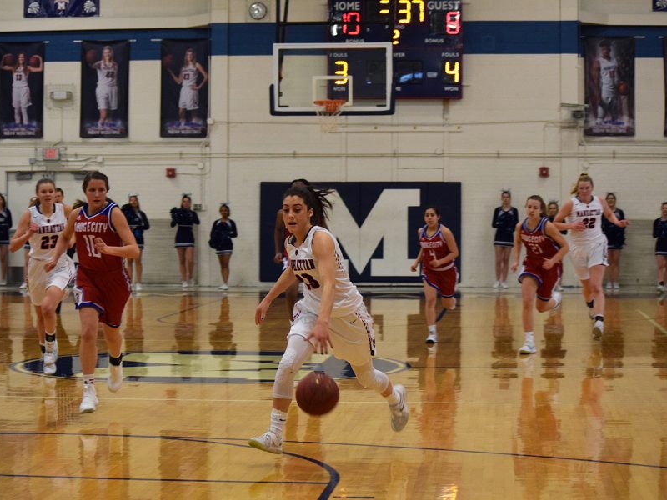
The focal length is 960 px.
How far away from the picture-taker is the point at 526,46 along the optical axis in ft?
69.7

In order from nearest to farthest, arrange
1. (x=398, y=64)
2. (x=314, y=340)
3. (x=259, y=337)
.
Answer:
(x=314, y=340)
(x=259, y=337)
(x=398, y=64)

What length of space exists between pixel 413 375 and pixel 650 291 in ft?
41.8

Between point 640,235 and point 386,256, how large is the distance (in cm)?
570

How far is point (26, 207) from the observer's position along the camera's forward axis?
877 inches

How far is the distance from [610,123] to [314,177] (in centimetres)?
676

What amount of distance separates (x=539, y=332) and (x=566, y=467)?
7294 mm

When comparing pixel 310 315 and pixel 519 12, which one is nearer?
pixel 310 315

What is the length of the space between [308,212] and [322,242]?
0.83 feet

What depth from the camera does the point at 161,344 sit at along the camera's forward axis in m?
11.5

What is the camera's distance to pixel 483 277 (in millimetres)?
21537

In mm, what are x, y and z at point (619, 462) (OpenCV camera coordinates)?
(1670, 1246, 5615)

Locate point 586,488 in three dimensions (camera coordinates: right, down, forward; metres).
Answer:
(1.32, 1.25, 5.02)

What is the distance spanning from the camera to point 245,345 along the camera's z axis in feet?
37.4

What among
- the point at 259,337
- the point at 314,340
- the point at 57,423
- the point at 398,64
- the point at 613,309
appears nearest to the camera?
the point at 314,340

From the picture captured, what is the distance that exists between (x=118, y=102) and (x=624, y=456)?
1820 cm

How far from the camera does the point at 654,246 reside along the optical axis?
21.4 metres

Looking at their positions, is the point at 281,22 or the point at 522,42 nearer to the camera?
the point at 281,22

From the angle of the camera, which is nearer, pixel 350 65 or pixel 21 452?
pixel 21 452

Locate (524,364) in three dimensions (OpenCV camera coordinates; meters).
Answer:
(1.96, 1.18, 9.89)

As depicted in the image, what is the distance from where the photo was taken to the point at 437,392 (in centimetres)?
820

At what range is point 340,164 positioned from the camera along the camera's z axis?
71.4 ft

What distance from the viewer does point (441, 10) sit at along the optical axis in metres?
20.4
